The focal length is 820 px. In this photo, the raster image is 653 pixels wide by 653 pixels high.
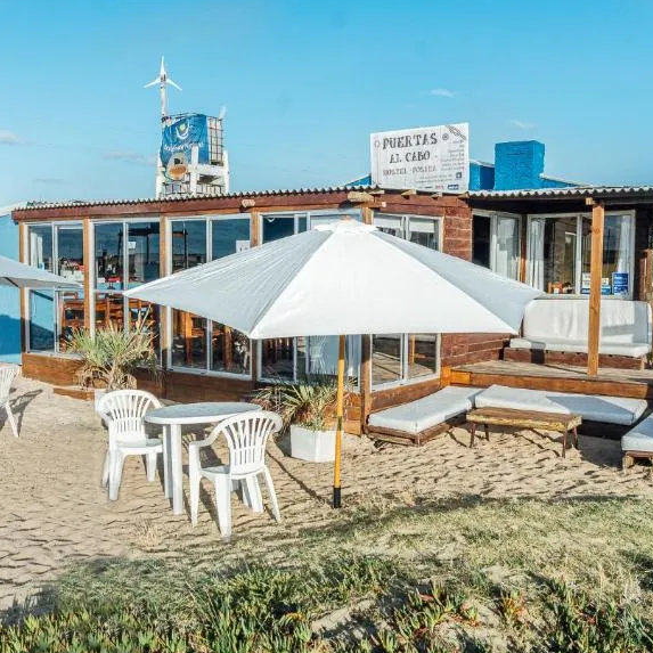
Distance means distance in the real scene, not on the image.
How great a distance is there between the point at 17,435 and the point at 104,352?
7.96ft

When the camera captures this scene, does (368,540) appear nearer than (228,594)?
No

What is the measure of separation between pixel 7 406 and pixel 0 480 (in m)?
2.11

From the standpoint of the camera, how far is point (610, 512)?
606cm

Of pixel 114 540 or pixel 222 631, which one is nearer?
pixel 222 631

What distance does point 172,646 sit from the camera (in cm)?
382

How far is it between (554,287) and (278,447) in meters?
5.93

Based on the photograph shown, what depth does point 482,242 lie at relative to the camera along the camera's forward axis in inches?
478

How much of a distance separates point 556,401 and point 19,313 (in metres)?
10.3

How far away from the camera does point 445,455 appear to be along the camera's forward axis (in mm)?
8553

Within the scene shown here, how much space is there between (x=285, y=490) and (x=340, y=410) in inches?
54.0

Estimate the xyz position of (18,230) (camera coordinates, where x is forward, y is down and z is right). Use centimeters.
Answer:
(1433, -167, -538)

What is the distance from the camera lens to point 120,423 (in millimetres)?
7439

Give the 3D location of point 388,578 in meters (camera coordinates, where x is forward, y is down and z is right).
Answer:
(4.67, 1.43, 0.35)

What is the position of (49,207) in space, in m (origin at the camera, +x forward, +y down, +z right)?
(13.57, -1.96, -4.58)

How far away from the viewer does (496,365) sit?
11686 millimetres

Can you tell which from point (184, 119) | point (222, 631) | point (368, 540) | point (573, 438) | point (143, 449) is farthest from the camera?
point (184, 119)

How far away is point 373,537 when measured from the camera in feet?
18.3

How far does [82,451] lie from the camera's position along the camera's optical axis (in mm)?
9023

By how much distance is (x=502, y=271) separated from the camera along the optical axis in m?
12.8

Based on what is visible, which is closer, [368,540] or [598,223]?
[368,540]

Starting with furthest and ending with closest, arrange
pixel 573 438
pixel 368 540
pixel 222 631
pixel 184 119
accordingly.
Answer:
pixel 184 119 → pixel 573 438 → pixel 368 540 → pixel 222 631

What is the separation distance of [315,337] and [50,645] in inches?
252
